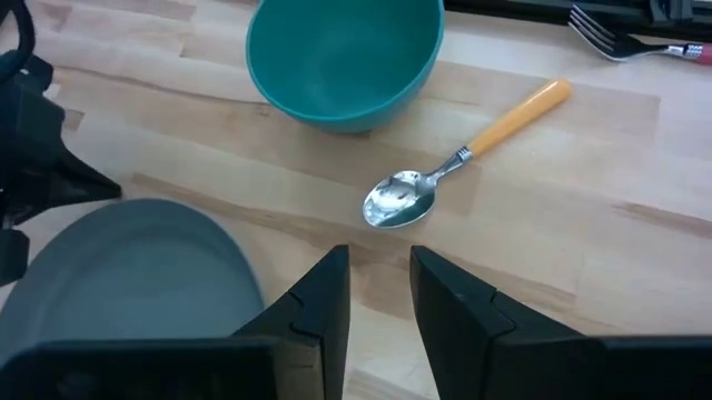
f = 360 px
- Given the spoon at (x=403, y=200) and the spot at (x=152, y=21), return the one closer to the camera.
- The spoon at (x=403, y=200), by the look of it.
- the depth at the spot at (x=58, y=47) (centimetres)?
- Depth: 43.4 centimetres.
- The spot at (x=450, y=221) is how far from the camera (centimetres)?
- 28.2 centimetres or so.
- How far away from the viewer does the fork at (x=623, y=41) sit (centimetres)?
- 28.8 centimetres or so.
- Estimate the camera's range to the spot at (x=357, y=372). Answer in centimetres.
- Roughly 26.8 centimetres from the viewpoint.
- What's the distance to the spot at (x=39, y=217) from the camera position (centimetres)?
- Somewhere near 36.9 centimetres.
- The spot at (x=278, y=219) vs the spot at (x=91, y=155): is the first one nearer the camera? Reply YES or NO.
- YES
